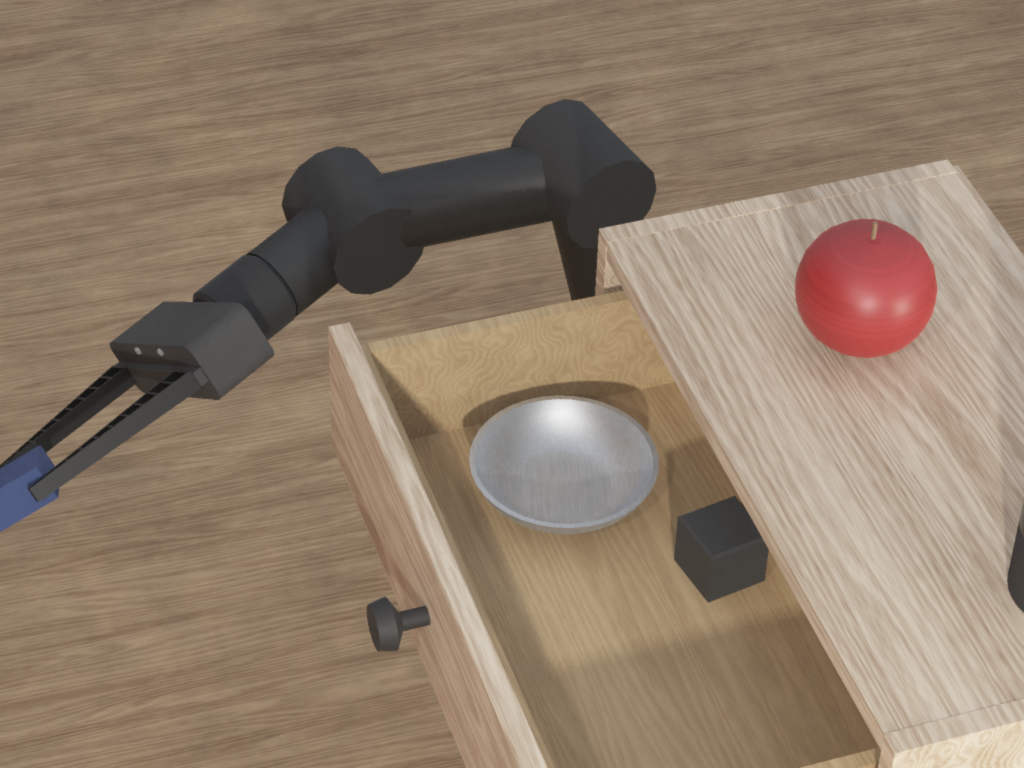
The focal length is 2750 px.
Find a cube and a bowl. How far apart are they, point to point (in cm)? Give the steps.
Cube: pixel (720, 549), depth ~ 141.4 cm
Bowl: pixel (563, 464), depth ~ 150.1 cm
Difference in the image plane ~ 8.9 cm
Depth difference = 150.1 - 141.4 = 8.7 cm
Total distance = sqrt(difference in the image plane**2 + depth difference**2) = sqrt(8.9**2 + 8.7**2) = 12.4 cm
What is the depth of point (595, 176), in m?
1.654
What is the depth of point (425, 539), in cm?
134.3
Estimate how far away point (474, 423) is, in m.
1.528
